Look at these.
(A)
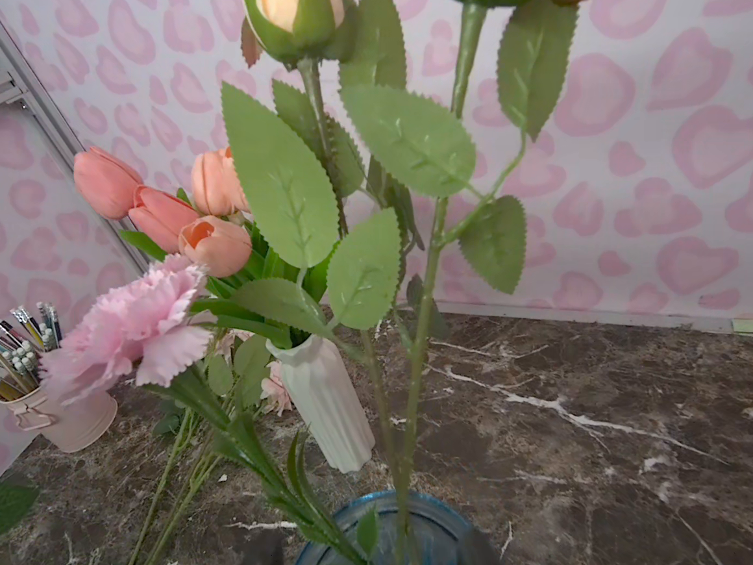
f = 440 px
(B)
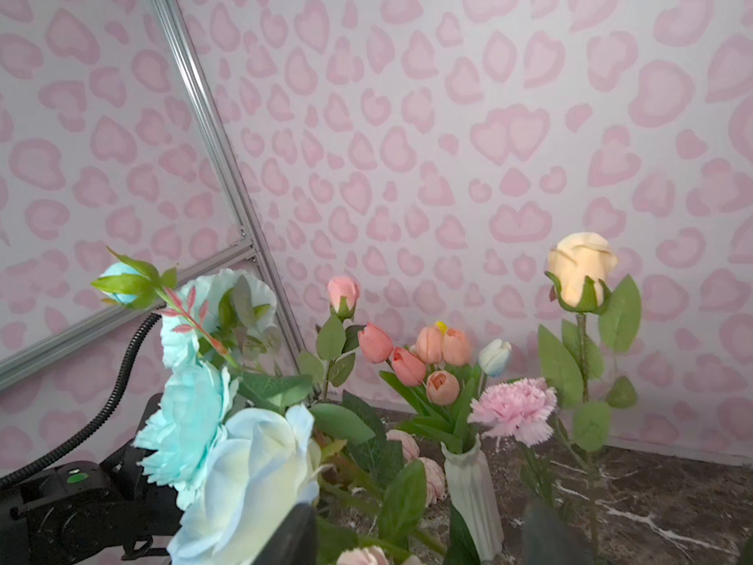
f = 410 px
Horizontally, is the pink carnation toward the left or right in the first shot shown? left
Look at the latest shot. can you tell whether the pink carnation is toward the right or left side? right
